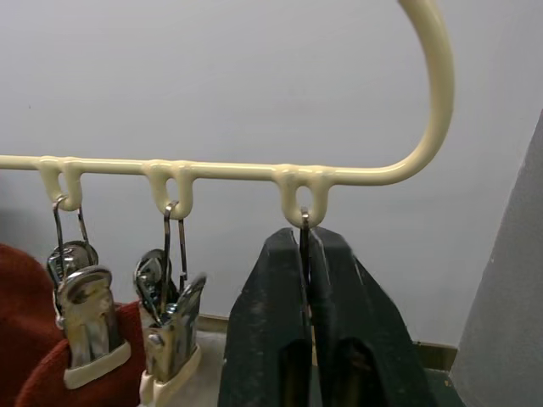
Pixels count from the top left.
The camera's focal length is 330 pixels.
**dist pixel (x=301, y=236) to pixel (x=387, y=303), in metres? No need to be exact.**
0.04 metres

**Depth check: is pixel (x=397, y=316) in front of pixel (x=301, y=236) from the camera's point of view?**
Yes

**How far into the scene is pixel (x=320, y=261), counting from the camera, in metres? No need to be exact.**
0.08 metres

